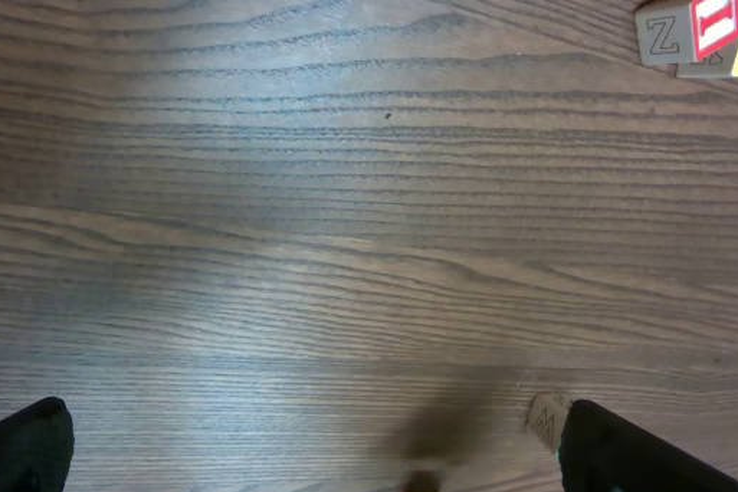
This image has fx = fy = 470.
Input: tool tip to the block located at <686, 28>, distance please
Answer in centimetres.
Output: 27.3 cm.
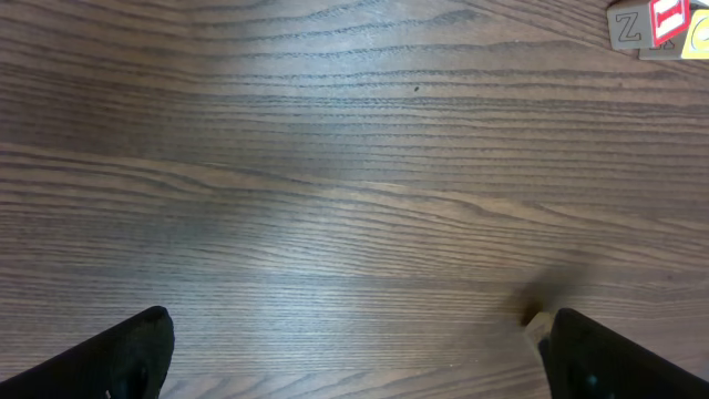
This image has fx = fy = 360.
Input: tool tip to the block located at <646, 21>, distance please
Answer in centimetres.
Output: 27.4 cm.
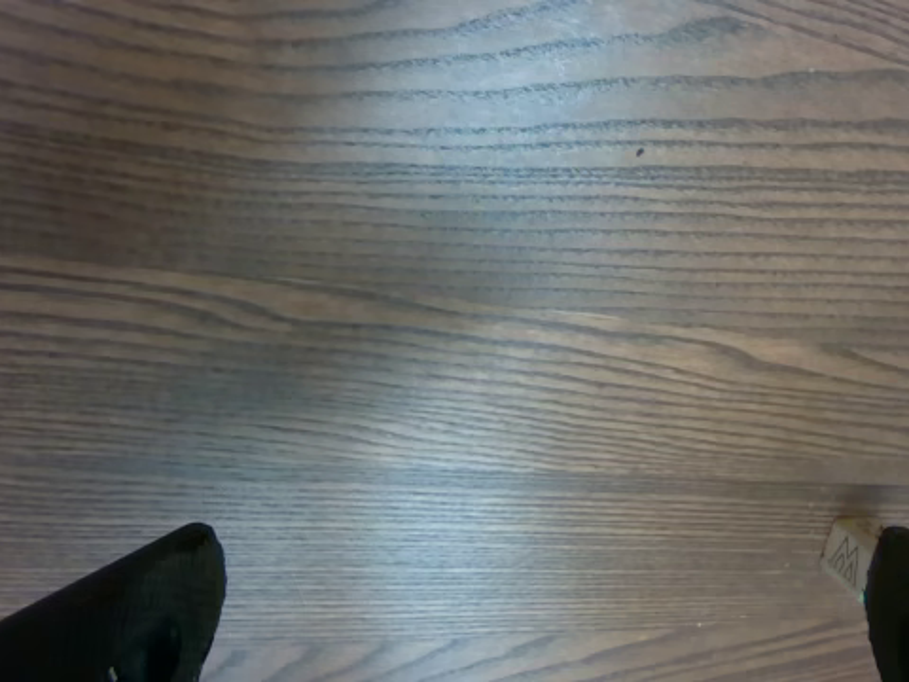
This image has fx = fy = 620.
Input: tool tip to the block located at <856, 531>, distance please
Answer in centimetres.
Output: 29.0 cm.
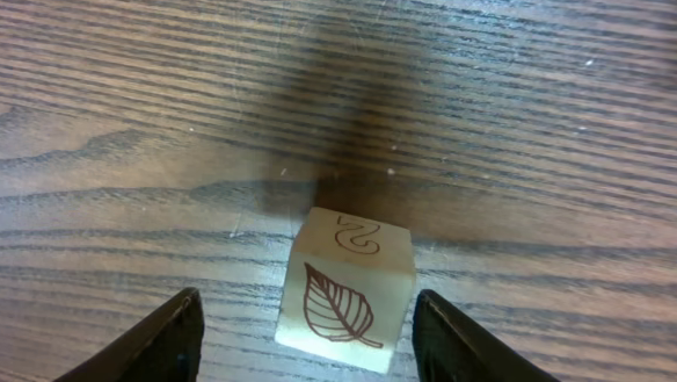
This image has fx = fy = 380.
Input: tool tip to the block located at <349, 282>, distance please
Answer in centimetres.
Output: 1.4 cm.
